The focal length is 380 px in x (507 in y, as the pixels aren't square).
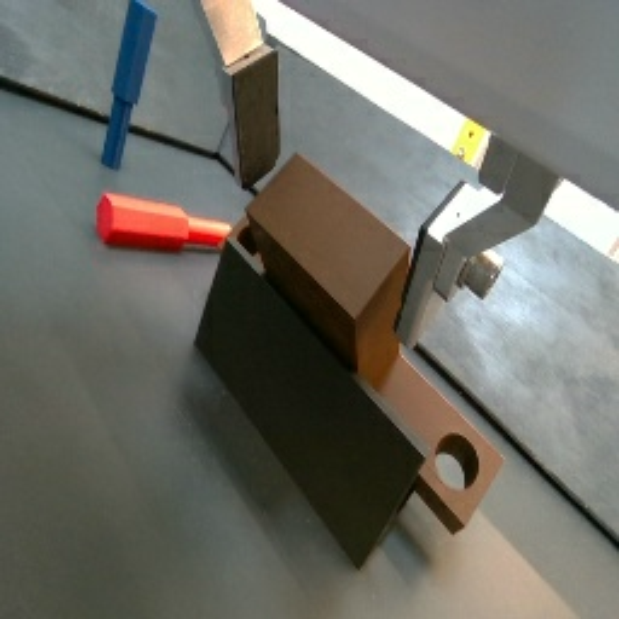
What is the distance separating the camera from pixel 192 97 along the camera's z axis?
48.2 centimetres

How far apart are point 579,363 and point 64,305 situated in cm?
40.6

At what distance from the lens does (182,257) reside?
0.271 m

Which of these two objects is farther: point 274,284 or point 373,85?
point 373,85

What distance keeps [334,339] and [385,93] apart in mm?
508

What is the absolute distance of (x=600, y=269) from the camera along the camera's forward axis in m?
0.382

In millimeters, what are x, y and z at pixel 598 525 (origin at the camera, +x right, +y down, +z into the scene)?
(237, 128, 300)

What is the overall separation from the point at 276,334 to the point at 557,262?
0.357 metres

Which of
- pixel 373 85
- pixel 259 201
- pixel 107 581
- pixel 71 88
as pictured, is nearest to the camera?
pixel 107 581

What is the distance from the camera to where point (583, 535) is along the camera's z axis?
0.277 m

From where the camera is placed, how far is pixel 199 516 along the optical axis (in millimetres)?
136

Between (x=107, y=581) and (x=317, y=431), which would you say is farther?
(x=317, y=431)

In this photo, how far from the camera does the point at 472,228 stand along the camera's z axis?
95 mm

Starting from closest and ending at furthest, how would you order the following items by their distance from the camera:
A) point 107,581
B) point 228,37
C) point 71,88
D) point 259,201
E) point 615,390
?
point 107,581
point 228,37
point 259,201
point 615,390
point 71,88

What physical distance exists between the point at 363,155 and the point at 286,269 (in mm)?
366

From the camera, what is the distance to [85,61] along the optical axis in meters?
0.373

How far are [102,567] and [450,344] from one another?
1.082 ft

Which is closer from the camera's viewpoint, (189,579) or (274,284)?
(189,579)

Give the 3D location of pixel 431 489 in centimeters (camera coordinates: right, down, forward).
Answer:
(5.8, 6.0, 16.9)

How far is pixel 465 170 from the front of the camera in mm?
456

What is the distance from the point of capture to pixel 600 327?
0.357 meters

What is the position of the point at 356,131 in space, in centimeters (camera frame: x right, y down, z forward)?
(7.2, -18.0, 50.3)

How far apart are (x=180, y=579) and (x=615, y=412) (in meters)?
0.373
